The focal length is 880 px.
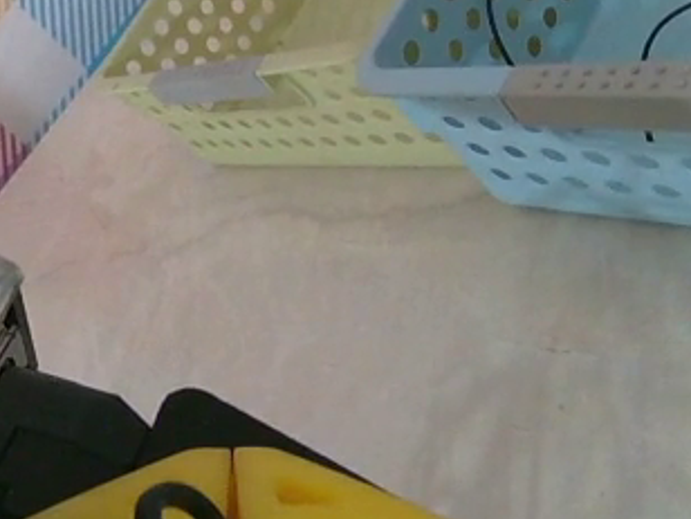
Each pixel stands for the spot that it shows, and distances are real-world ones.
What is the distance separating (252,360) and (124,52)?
7.27 inches

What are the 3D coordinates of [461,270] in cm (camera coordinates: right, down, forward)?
(4.1, 0.3, 33.5)

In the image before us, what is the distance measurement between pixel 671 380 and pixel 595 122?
81mm

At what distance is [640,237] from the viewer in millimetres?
298

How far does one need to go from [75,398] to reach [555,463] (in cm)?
18.6

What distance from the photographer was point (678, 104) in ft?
0.682

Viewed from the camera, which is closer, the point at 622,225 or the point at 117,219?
the point at 622,225

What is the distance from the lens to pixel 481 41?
1.062ft

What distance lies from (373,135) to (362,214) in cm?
3.8

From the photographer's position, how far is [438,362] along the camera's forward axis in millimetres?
316

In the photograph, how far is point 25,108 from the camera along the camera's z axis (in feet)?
2.376

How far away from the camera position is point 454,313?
0.325 meters

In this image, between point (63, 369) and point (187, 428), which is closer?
point (187, 428)

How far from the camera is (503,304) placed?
0.315m

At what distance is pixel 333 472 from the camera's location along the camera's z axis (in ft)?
0.282

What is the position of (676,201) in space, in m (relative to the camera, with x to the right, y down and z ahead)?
(0.095, -0.018, 0.272)

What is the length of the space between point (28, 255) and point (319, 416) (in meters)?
0.311

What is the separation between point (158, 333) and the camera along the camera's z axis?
426 millimetres

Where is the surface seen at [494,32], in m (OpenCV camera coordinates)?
(0.054, -0.082, 0.323)

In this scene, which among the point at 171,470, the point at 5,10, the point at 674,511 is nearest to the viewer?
the point at 171,470

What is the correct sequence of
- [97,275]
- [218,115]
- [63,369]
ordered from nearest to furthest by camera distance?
1. [218,115]
2. [63,369]
3. [97,275]

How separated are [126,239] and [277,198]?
0.114 metres

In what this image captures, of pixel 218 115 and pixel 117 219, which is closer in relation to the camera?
pixel 218 115
